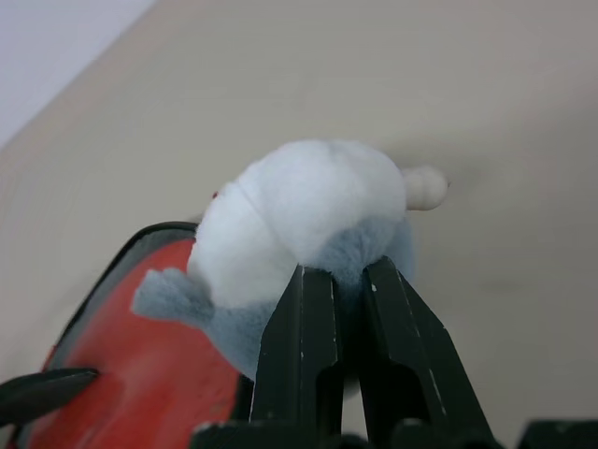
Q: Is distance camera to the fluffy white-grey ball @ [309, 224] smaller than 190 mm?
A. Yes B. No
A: A
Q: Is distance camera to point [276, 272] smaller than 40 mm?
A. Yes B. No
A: B
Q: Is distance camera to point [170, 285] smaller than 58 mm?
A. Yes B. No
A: B
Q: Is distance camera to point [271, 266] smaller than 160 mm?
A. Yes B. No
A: A
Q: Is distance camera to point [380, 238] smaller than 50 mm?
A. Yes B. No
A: B
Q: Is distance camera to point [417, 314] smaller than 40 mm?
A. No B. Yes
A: A
